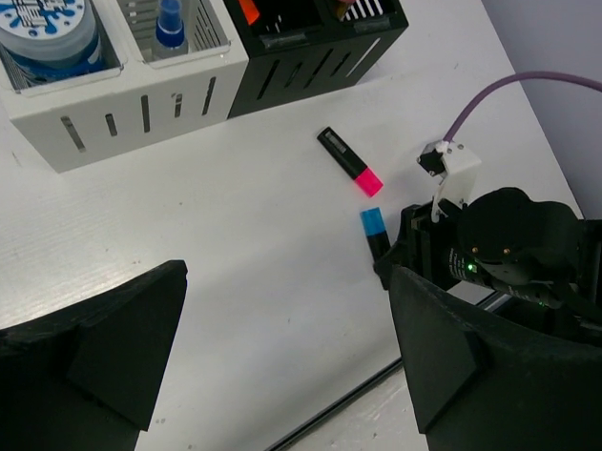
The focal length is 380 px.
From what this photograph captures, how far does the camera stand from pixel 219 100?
1.253ft

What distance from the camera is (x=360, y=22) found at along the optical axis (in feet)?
1.227

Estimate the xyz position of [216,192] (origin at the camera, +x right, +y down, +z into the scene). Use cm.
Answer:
(-9.6, -3.8, 42.6)

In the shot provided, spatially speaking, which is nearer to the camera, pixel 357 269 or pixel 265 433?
pixel 265 433

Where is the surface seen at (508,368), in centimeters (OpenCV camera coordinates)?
(3.5, 2.4, 6.3)

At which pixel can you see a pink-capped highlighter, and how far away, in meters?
[351, 162], 0.476 meters

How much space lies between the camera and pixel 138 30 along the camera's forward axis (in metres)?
0.360

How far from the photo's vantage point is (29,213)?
0.359 metres

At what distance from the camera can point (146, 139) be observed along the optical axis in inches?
15.35

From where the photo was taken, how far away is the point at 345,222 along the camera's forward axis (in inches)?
18.71

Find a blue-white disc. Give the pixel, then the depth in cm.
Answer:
(44, 30), 23.9 cm

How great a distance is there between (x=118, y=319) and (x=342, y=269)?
382 millimetres

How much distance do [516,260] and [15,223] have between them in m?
0.435

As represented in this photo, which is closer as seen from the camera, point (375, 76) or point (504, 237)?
point (504, 237)

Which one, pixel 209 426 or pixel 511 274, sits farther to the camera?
pixel 209 426

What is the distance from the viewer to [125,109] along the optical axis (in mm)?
312

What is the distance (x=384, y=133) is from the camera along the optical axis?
0.521 metres

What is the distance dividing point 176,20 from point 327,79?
8.14 inches

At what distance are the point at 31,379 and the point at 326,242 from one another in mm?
404

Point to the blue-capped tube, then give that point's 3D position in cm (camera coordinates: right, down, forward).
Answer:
(169, 22), at (-10.3, -16.0, 29.3)
